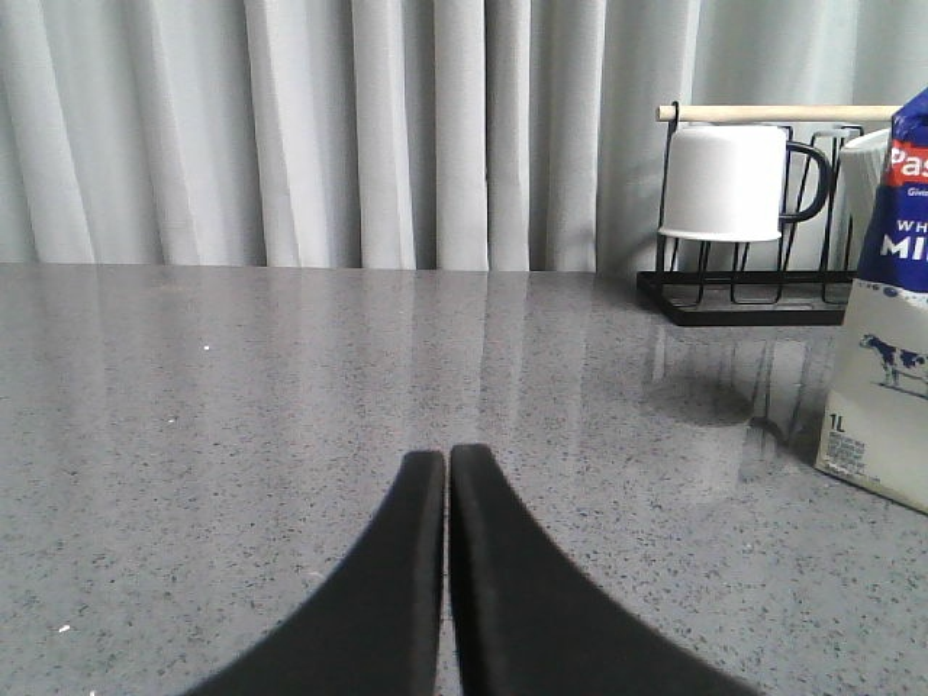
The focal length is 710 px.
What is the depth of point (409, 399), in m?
0.46
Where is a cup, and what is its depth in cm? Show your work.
Location: (722, 195)
Edge pixels: (744, 125), (744, 241)
Size in pixels = 241 − 125 = 116 px
True size ≈ 8.9 cm
Distance from the camera = focal length × true size / size in pixels = 710 × 8.9 / 116 = 54.5 cm
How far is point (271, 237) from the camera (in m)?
0.78
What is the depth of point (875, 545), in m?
0.32
